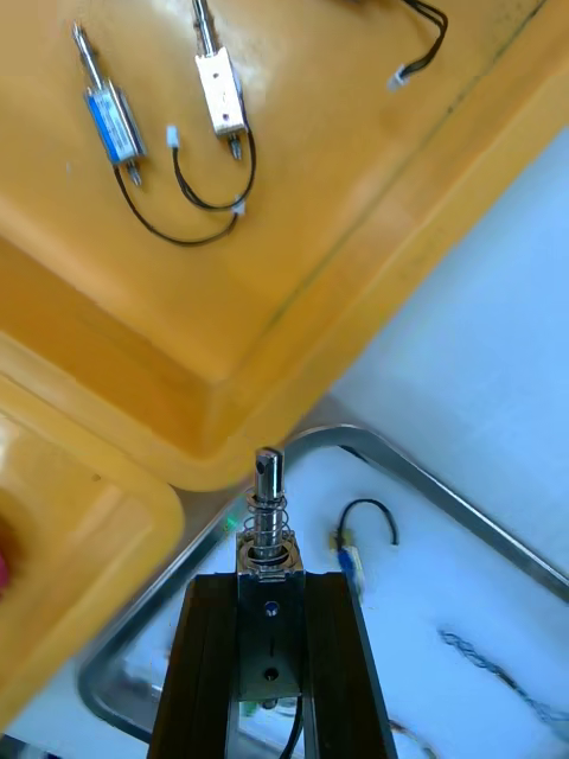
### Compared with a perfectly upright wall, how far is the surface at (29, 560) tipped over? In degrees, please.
89 degrees.

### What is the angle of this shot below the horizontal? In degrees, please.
70 degrees.

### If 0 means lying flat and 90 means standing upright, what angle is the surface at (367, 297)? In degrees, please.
2 degrees.

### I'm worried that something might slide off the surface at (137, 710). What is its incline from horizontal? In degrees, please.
76 degrees.

